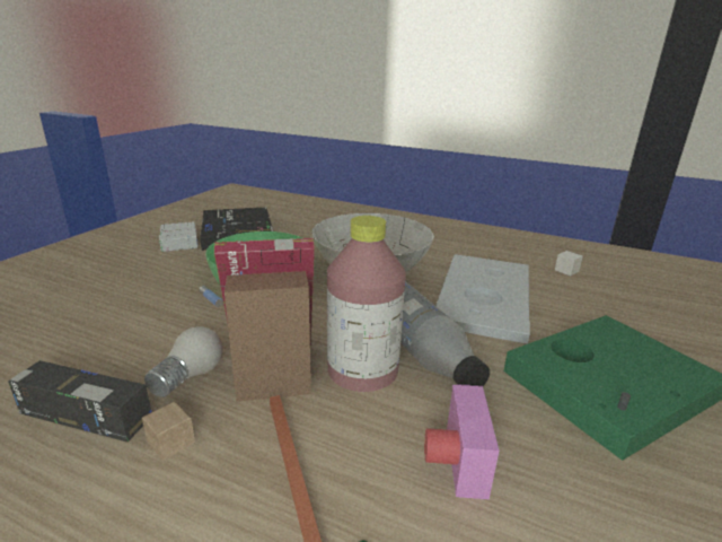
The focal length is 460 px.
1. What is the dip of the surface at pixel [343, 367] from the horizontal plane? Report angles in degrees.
90
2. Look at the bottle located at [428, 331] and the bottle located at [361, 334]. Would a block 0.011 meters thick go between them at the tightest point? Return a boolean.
false
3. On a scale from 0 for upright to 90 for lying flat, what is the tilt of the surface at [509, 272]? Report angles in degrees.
89
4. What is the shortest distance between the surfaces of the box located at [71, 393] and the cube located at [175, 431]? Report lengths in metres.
0.014
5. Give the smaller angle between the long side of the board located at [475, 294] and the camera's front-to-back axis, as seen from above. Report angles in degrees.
17
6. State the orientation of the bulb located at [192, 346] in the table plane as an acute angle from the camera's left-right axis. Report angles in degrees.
69
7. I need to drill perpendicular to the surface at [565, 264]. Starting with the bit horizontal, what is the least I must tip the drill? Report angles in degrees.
1
